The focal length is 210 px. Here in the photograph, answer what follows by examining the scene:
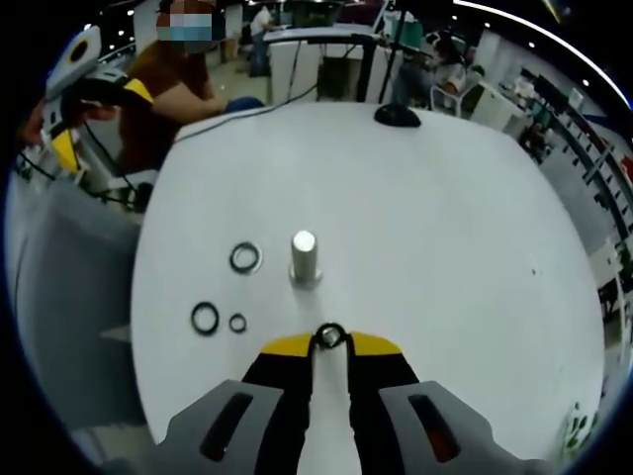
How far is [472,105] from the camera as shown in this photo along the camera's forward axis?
189.9 cm

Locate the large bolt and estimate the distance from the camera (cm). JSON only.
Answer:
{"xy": [304, 260], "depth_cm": 15.5}

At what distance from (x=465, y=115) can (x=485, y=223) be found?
3.03m

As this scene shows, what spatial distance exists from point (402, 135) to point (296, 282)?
34.7cm

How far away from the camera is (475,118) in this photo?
196.0 cm

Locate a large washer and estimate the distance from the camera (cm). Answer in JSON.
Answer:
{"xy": [245, 258], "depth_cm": 20.7}

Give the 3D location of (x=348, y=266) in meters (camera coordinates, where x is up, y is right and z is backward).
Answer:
(-0.025, 0.025, -0.211)

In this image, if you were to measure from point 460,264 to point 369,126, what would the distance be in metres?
0.30

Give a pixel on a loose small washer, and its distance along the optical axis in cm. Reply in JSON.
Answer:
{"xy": [237, 323], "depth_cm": 17.4}

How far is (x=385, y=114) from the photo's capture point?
35.1 centimetres

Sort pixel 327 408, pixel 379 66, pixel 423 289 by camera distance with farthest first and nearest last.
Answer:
pixel 379 66
pixel 423 289
pixel 327 408

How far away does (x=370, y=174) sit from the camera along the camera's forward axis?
0.930ft

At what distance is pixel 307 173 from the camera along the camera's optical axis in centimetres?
27.5

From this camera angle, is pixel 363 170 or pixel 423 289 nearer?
pixel 423 289

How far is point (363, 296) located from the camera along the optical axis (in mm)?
196

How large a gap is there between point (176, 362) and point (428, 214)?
346mm

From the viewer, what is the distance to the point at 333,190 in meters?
0.26

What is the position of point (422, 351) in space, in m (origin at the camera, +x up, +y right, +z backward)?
(-0.108, 0.098, -0.170)

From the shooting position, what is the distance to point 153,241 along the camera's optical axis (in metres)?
0.21

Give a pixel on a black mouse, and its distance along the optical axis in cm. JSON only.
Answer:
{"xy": [397, 115], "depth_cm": 35.2}

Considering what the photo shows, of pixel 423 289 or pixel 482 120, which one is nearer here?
pixel 423 289
